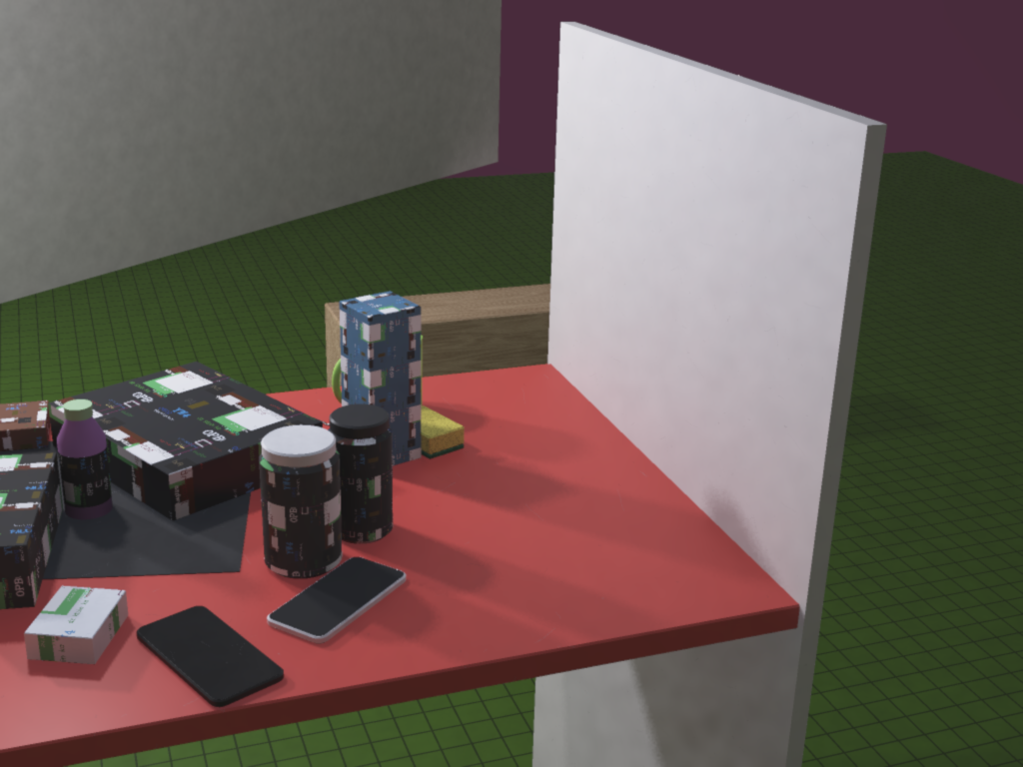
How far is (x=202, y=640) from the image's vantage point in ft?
4.04

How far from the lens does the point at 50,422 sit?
162.0 cm

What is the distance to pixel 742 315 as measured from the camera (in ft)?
4.53

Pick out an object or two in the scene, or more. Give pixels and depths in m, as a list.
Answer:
- jar [364,471]: 1.387 m

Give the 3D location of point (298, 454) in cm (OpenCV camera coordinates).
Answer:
(-21.2, 7.1, 130.0)

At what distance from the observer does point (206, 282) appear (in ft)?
15.46

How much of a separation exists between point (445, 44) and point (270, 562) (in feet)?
16.50

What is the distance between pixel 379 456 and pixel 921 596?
1.80 m

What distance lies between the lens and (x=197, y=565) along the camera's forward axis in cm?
137.2

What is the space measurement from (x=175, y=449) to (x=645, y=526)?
0.54 meters

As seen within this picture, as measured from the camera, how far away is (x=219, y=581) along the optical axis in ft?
4.42

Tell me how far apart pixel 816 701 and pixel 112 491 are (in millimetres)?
1478

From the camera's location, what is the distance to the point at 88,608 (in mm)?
1239

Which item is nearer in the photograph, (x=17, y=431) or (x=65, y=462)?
(x=65, y=462)

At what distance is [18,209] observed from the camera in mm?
4409

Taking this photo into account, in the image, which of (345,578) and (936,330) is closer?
(345,578)

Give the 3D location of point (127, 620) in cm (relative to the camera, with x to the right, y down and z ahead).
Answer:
(-37.3, 23.1, 127.4)
